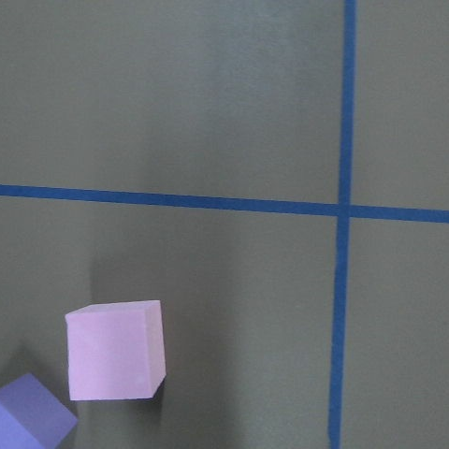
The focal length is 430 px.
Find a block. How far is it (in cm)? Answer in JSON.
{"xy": [117, 362], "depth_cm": 30.9}
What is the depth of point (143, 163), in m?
0.379
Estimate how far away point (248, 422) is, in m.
0.359
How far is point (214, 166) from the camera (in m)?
0.372
